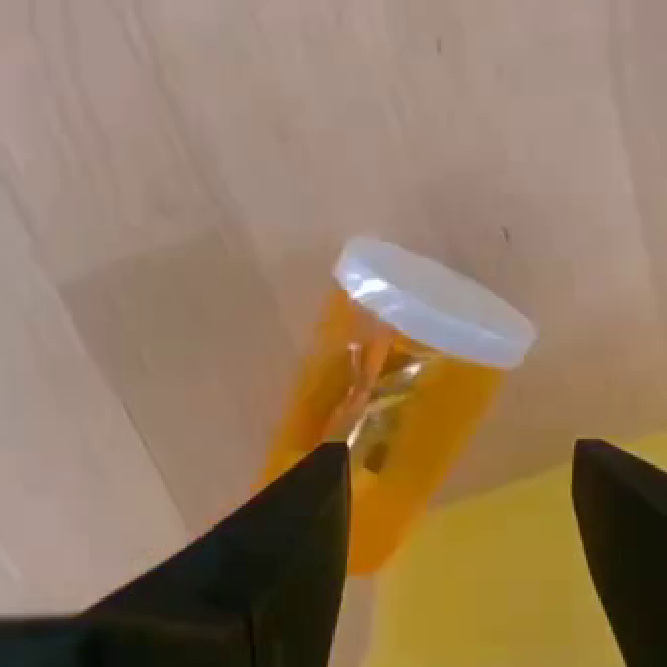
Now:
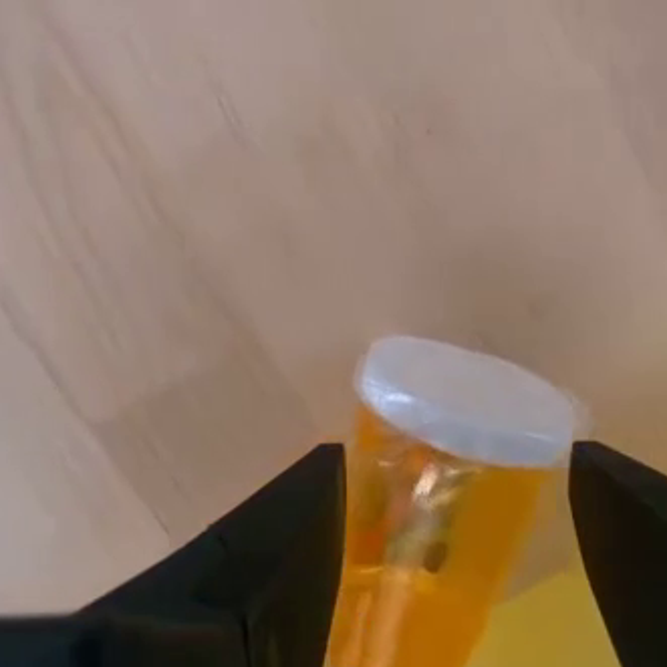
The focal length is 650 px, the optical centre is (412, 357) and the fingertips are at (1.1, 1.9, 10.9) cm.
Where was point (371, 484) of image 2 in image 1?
[336, 367]
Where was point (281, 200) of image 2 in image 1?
[283, 91]
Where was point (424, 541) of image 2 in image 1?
[369, 441]
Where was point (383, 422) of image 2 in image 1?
[355, 303]
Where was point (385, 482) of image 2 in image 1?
[350, 366]
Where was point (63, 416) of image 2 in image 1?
[33, 269]
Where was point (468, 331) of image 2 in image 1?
[439, 247]
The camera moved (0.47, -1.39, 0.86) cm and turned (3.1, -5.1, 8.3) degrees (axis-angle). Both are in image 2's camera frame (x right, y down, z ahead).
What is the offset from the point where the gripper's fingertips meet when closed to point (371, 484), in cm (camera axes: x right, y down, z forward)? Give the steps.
Same point in image 1: (336, 367)
Lens distortion: small
Corrected for the turn = (336, 367) rotated by (-3.1, 5.1, -8.3) degrees = (399, 409)
Shift in y = 409 − 484 = -75 px
Pixels from centre = 409 − 357 = 52 px
Depth = (focal length × move down − pixels from centre × move ahead) ÷ shift = (650 × (-1.39) − 52 × 0.86) ÷ (-75) = (-903.5 − 44.72) ÷ (-75) = -948.22 ÷ (-75) = 12.6 cm
Right of the camera = (x − centre x) × depth ÷ focal length = (371 − 412) × 12.6 ÷ 650 = -0.8 cm
Down from the camera = (y − centre y) × depth ÷ focal length = (484 − 357) × 12.6 ÷ 650 = 2.5 cm
Offset = (right, down, depth) − fingertips = (-0.8, 2.5, 12.6) − (1.1, 1.9, 10.9) = (-1.9, 0.6, 1.7) cm
Between the fingers? maybe
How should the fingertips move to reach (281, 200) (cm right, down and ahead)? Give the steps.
Same point in image 1: (283, 91)
Lens distortion: small
Corrected for the turn = (283, 91) rotated by (-3.1, 5.1, -8.3) degrees = (311, 151)
Shift in y = 151 − 200 = -49 px
Pixels from centre = 151 − 357 = -206 px
Depth = (focal length × move down − pixels from centre × move ahead) ÷ shift = (650 × (-1.39) − (-206) × 0.86) ÷ (-49) = (-903.5 − (-177.16)) ÷ (-49) = -726.34 ÷ (-49) = 14.8 cm
Right of the camera = (x − centre x) × depth ÷ focal length = (281 − 412) × 14.8 ÷ 650 = -3.0 cm
Down from the camera = (y − centre y) × depth ÷ focal length = (200 − 357) × 14.8 ÷ 650 = -3.6 cm
Offset = (right, down, depth) − fingertips = (-3.0, -3.6, 14.8) − (1.1, 1.9, 10.9) = (-4.1, -5.5, 3.9) cm
Between the fingers? no
